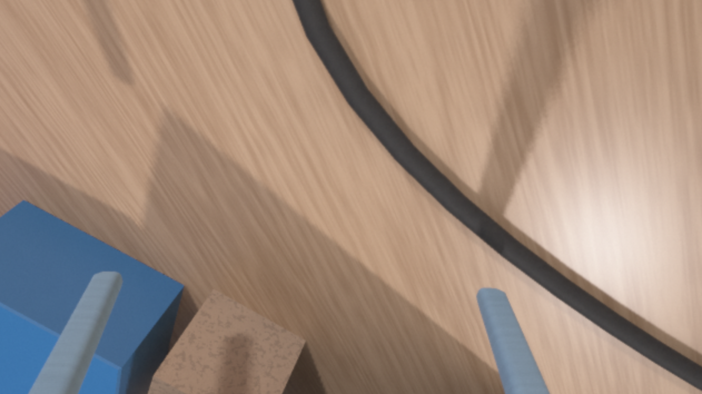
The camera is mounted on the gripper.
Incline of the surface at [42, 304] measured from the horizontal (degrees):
90
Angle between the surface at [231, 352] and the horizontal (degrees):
90
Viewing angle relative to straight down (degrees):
38
